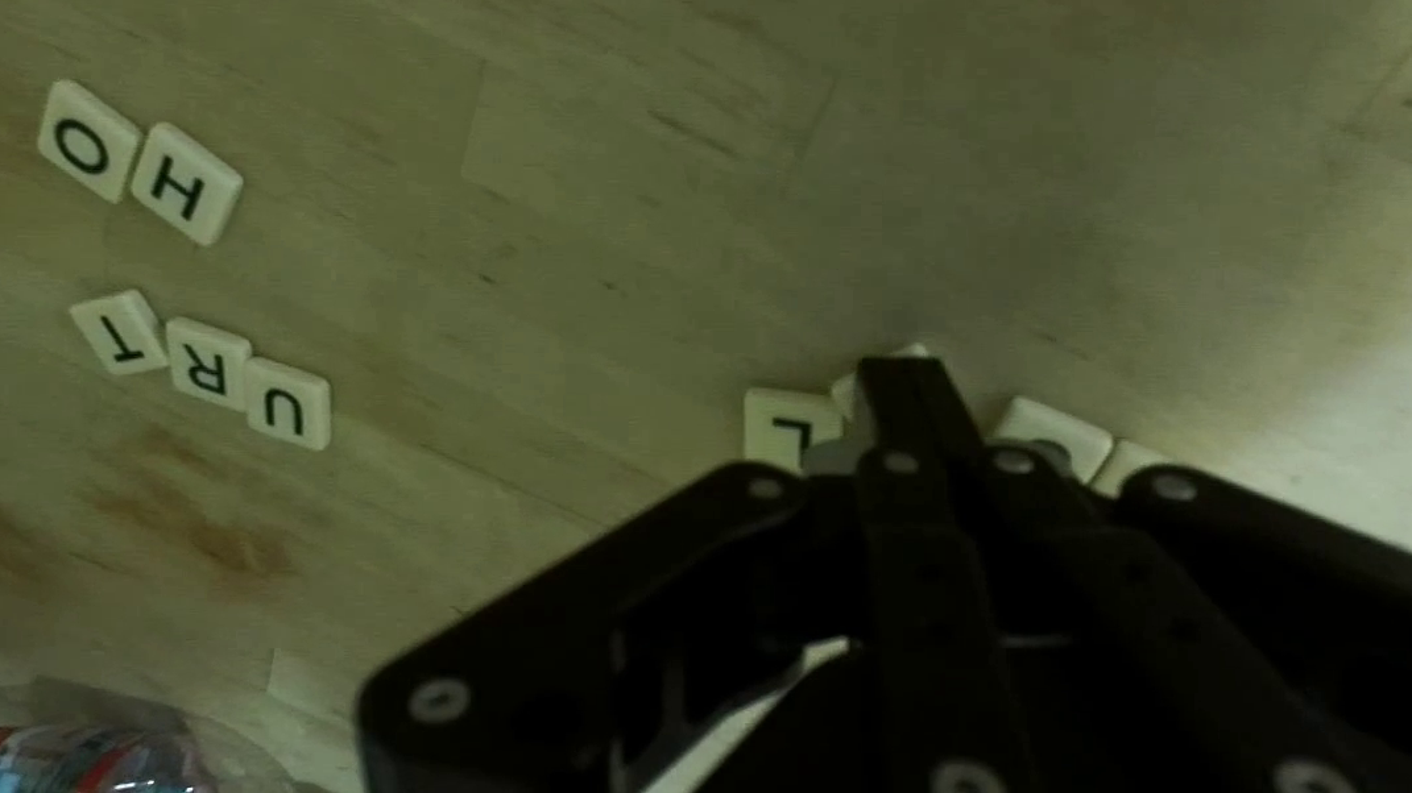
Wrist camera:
Judging by the image, how wide do you think the tile located at (88, 138) is?
Answer: 1.9 centimeters
For this image, determine the depth of the tile located at (88, 138).
Answer: 19.0 centimeters
